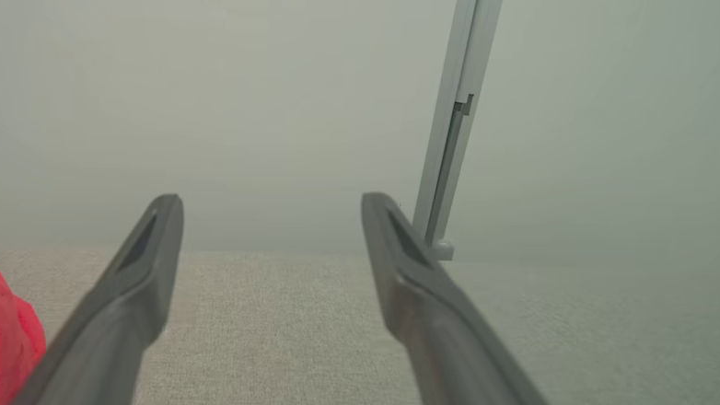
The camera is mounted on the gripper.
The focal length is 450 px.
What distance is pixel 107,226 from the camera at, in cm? Approx. 68.9 cm.
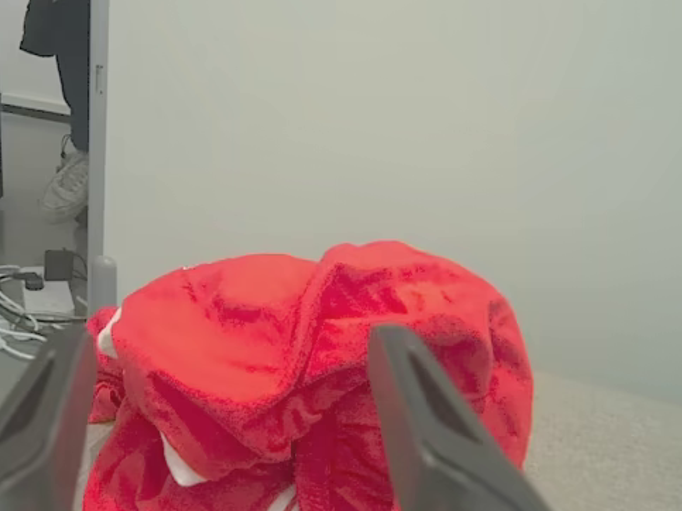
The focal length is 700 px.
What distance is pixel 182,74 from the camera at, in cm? Approx. 82.6 cm.
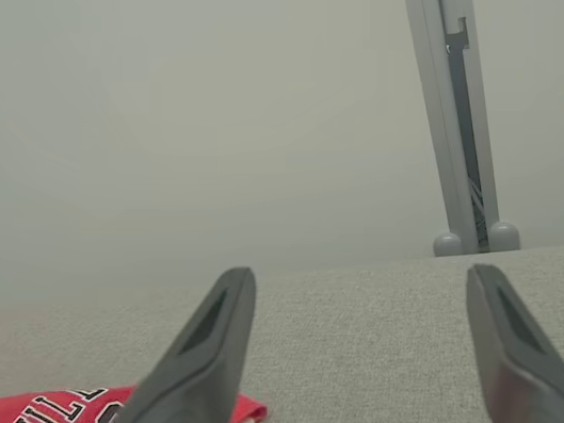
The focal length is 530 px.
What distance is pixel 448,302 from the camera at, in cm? Approx. 33.6 cm.
